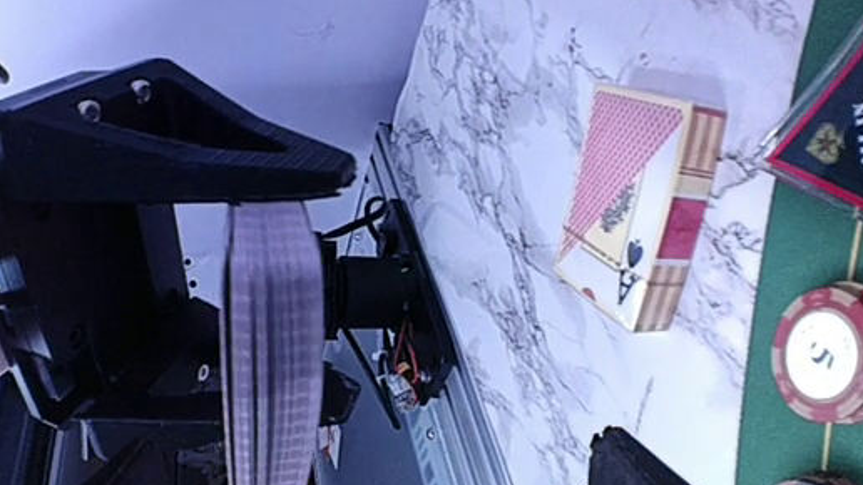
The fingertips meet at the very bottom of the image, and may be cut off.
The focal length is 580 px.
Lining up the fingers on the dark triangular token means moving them 13.9 centimeters right and 3.9 centimeters up.
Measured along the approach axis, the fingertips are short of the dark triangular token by 5.9 centimeters.
